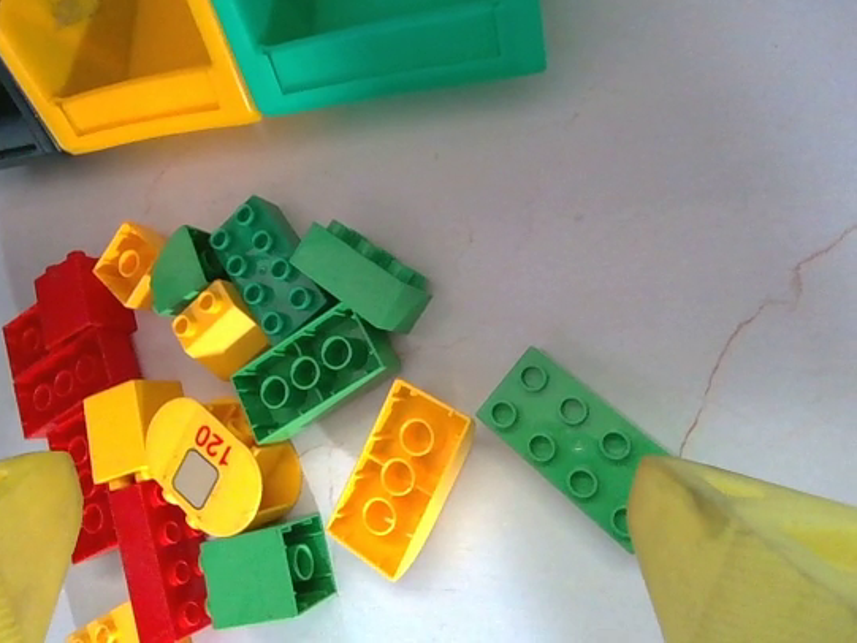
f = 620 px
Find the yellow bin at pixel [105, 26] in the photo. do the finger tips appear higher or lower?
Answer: The finger tips are lower in the photo.
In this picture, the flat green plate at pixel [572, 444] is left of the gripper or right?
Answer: Right, judging by the image.
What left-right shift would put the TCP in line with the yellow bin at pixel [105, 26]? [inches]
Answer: For the yellow bin at pixel [105, 26]: 5.4 inches left.
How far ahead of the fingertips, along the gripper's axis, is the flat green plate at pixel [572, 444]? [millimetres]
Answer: Approximately 85 millimetres.
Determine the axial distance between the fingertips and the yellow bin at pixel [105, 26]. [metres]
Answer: Roughly 0.289 metres.
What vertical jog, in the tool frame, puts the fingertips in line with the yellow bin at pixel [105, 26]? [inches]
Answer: The up/down offset of the yellow bin at pixel [105, 26] from the tool axis, in the end effector's frame, is 1.4 inches up.
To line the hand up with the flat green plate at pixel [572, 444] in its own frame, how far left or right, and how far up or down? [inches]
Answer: The in-plane displacement from the gripper axis to the flat green plate at pixel [572, 444] amounts to 2.8 inches right and 2.8 inches down.
